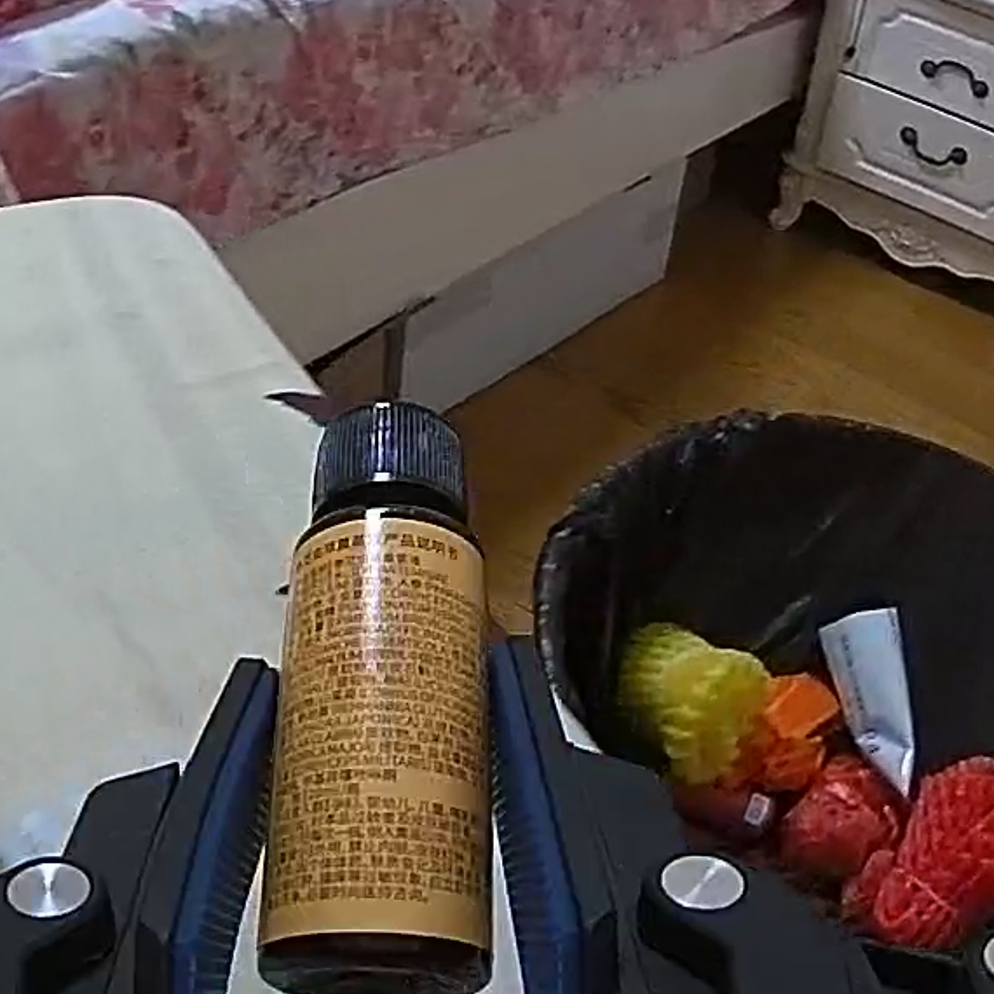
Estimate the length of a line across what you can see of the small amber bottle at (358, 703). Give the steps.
True span ≈ 2.2 cm
Edges: (278, 703), (489, 703)
Span in pixels = 489 − 278 = 211 px
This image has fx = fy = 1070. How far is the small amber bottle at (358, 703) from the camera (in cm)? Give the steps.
Distance from the camera = focal length × true span ÷ span in pixels = 1070 × 2.2 ÷ 211 = 11.2 cm
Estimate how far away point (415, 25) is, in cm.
88.9
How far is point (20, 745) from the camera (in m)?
0.207
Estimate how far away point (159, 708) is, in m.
0.219
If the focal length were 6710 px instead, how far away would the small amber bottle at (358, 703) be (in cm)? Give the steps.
Distance from the camera = focal length × true span ÷ span in pixels = 6710 × 2.2 ÷ 211 = 70.0 cm
